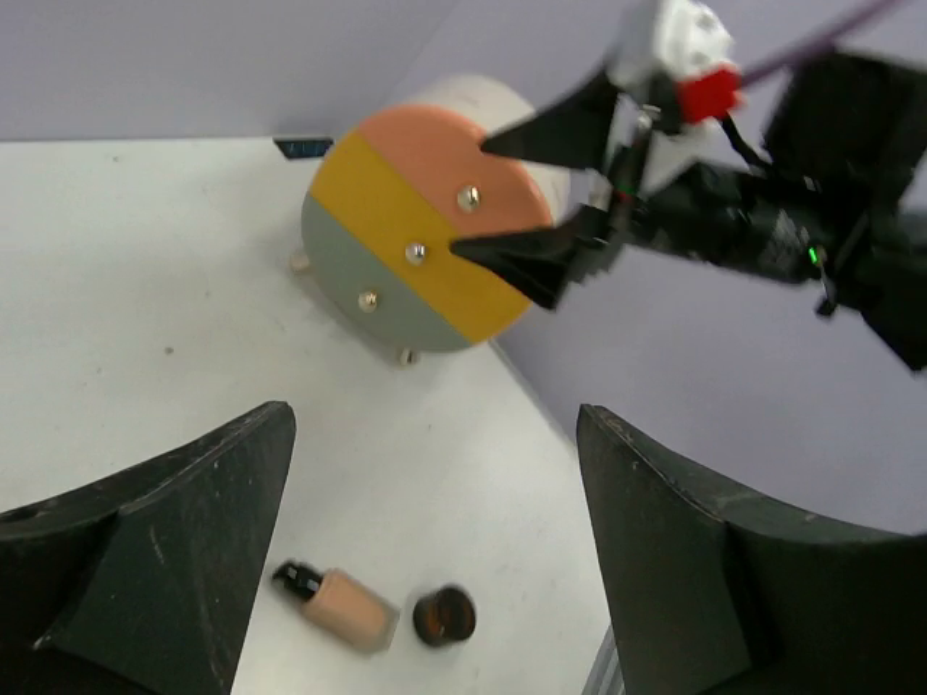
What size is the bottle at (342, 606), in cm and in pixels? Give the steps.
Physical span ~ 10.2 cm
Endpoints: (281, 566), (391, 639)
Apparent span = sqrt((391 - 281)**2 + (639 - 566)**2) = 132 px
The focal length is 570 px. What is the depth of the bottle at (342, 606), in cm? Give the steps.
Distance = focal length * physical span / apparent span = 570 * 10.2 / 132 = 44.0 cm
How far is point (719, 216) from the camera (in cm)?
29.2
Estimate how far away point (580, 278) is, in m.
0.33
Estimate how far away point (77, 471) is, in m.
0.37
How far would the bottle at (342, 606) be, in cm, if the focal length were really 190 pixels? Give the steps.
Distance = focal length * physical span / apparent span = 190 * 10.2 / 132 = 14.7 cm
